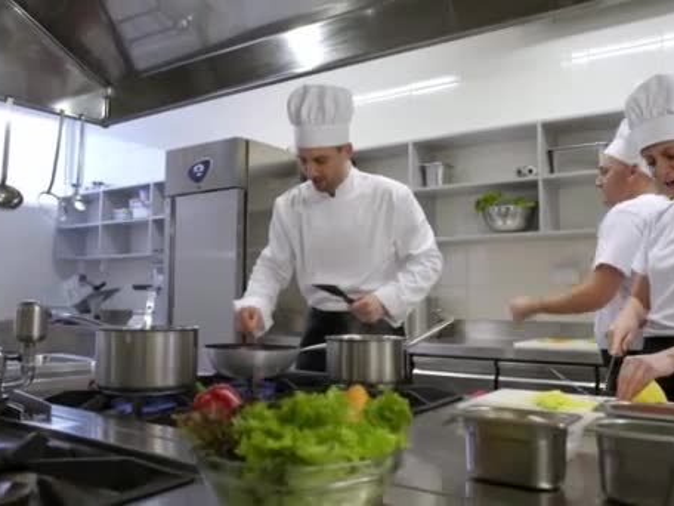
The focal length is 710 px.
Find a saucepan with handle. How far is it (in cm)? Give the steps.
Pixel: (373, 357)
Endpoints: (327, 367), (454, 320)
Span in the image = √((454 - 327)² + (367 - 320)²) = 135 px
Real span ≈ 33.3 cm
Depth = focal length × real span / span in the image = 710 × 33.3 / 135 = 175.1 cm
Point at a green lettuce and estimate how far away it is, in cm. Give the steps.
Pixel: (321, 429)
Endpoints: (234, 435), (411, 422)
Span in the image = √((411 - 234)² + (435 - 422)²) = 177 px
Real span ≈ 23.8 cm
Depth = focal length × real span / span in the image = 710 × 23.8 / 177 = 95.5 cm
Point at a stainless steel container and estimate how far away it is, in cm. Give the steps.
Pixel: (516, 446)
Endpoints: (466, 437), (565, 454)
Span in the image = √((565 - 466)² + (454 - 437)²) = 100 px
Real span ≈ 16.2 cm
Depth = focal length × real span / span in the image = 710 × 16.2 / 100 = 115.0 cm
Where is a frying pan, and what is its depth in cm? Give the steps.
Pixel: (254, 358)
Endpoints: (210, 361), (325, 345)
Span in the image = √((325 - 210)² + (361 - 345)²) = 116 px
Real span ≈ 28.8 cm
Depth = focal length × real span / span in the image = 710 × 28.8 / 116 = 176.3 cm
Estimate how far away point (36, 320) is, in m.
1.651
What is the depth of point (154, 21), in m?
2.058
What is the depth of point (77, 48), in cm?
221.6
